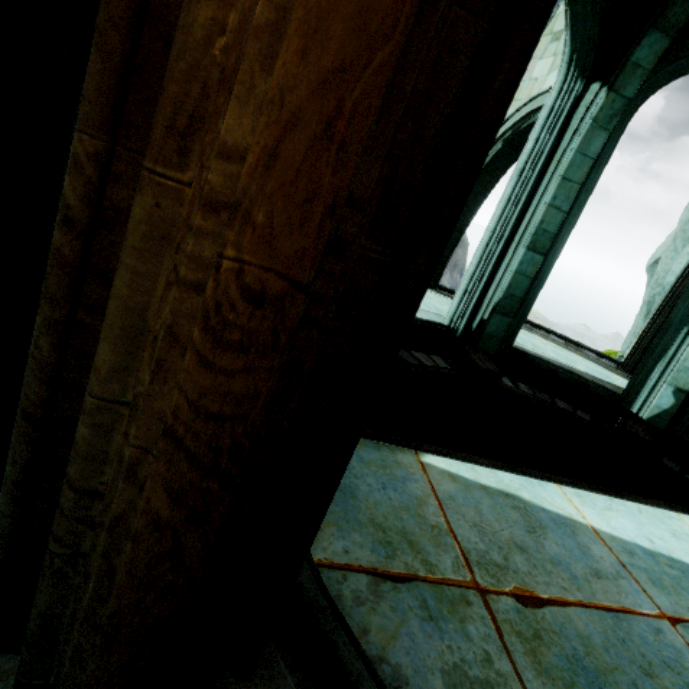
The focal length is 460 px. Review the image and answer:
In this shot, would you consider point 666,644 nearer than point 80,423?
No

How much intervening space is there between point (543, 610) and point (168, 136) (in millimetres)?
3468

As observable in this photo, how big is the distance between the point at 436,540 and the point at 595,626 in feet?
3.68

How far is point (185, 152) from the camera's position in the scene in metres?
1.02

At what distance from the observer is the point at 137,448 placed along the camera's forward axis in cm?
115

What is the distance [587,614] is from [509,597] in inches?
23.9

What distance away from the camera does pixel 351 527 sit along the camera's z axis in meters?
3.14

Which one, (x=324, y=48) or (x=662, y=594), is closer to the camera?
(x=324, y=48)

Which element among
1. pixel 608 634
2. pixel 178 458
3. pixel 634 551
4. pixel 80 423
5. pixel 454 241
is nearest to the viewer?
pixel 178 458

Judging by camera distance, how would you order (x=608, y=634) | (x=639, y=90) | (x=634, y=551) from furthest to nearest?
(x=639, y=90) > (x=634, y=551) > (x=608, y=634)

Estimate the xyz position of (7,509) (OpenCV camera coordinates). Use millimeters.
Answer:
(-1051, 503, 1510)

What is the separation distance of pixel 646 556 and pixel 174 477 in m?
4.58

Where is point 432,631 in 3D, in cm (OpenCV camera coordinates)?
(48, 155, 267)

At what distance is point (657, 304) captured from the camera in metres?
11.5

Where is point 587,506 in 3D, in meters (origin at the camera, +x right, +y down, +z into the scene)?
(2.35, 1.53, 4.60)

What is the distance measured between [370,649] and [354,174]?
2415mm

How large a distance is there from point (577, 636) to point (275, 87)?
3.56 m

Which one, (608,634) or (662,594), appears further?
(662,594)

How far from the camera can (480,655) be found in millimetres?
2650

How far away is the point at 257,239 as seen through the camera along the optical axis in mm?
886

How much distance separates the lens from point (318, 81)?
0.78 metres

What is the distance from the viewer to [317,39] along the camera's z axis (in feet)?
2.48

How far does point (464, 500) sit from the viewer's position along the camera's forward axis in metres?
3.90
